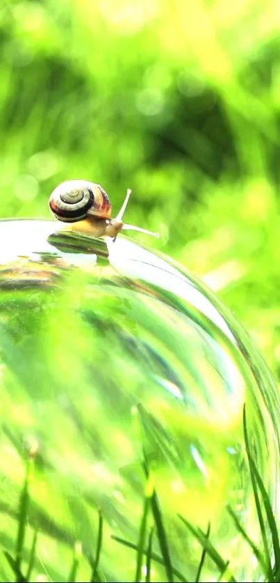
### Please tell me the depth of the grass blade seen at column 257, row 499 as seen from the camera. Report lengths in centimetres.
37

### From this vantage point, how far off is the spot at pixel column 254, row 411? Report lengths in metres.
0.38

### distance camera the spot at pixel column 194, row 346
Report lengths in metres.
0.37

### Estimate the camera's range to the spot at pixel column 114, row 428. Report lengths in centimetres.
36

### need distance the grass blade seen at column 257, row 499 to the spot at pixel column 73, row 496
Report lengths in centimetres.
6

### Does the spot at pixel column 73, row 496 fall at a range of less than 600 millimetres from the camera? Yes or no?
yes

